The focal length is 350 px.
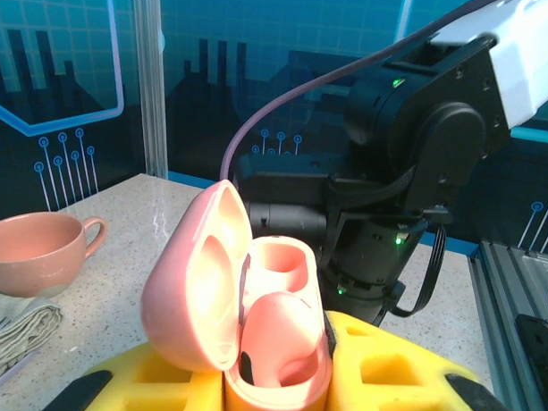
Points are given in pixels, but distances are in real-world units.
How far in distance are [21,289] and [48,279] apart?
1.16 inches

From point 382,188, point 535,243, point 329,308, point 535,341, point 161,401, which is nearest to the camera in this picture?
point 161,401

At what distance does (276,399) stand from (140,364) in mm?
26

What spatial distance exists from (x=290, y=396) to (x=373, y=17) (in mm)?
653

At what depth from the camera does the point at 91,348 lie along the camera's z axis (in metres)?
0.369

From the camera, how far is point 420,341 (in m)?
0.419

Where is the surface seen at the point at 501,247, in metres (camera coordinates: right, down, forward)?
(0.420, 0.078, 0.637)

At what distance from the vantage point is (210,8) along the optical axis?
2.221 ft

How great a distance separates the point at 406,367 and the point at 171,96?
81.1cm

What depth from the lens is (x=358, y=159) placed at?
0.226m

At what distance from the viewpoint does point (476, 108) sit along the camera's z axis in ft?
0.578

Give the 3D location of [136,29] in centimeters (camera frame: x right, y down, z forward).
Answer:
(-28.5, -36.5, 71.4)

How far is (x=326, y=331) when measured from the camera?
0.073m

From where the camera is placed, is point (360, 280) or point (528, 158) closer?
point (360, 280)

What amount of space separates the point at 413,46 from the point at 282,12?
505 millimetres

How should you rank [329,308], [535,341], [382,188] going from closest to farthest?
[382,188]
[329,308]
[535,341]

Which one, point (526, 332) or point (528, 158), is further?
point (528, 158)

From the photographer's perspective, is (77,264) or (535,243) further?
(535,243)

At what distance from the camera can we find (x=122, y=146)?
2.476 ft

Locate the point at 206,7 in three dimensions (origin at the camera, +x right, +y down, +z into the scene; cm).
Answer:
(-13.1, -38.8, 67.9)

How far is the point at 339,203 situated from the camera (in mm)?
192

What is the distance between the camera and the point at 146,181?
0.779 m

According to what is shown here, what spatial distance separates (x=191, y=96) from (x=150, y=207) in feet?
0.884
